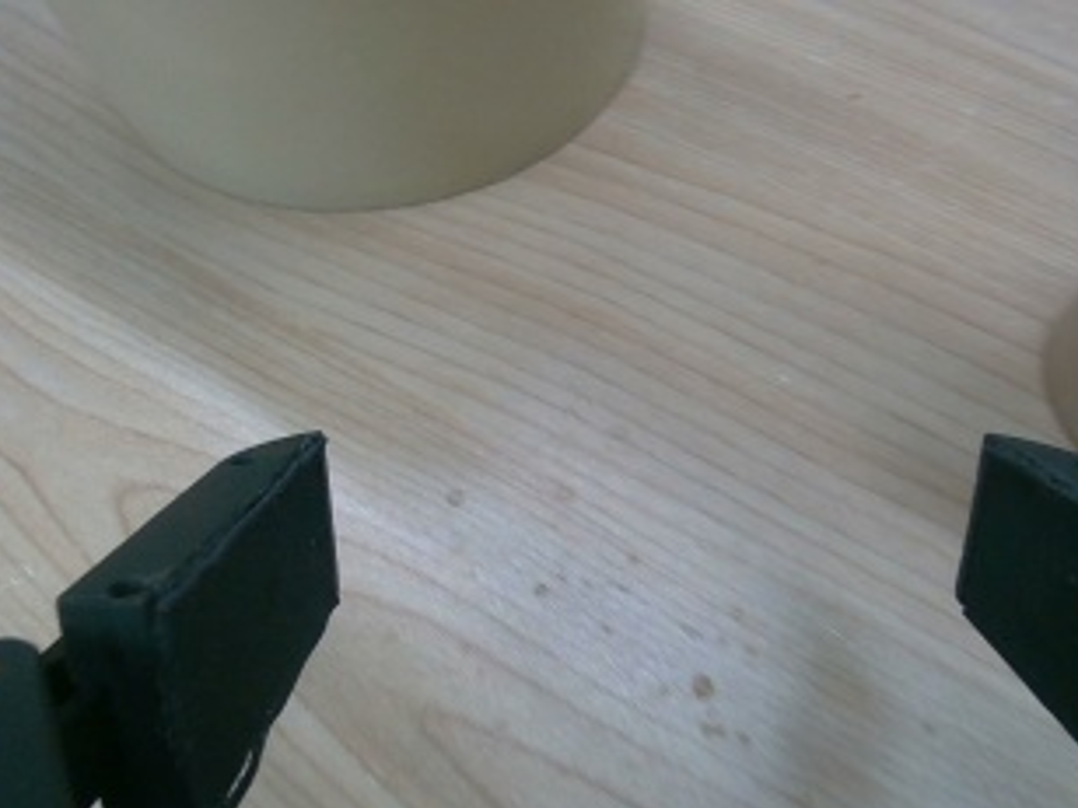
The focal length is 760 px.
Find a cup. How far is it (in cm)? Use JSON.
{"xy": [320, 103], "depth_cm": 14.3}
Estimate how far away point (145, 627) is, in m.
0.058
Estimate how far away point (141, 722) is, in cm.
6.0
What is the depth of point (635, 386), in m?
0.145
